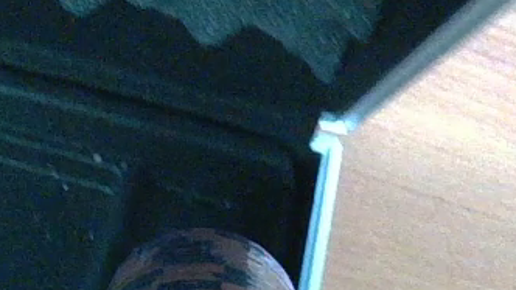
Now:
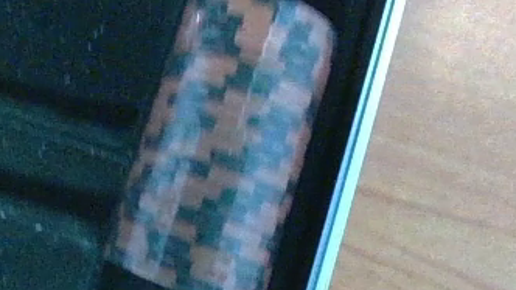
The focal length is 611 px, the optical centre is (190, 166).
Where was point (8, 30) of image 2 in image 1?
out of view
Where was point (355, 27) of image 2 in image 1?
out of view
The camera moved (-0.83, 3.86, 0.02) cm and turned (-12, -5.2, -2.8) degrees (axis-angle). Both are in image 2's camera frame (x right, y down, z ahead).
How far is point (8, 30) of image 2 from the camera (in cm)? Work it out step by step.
In image 1: out of view, so can't triangulate
Depth by eye ≈ 17.2 cm
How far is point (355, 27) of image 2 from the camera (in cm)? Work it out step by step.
In image 1: out of view, so can't triangulate
Depth by eye ≈ 15.5 cm
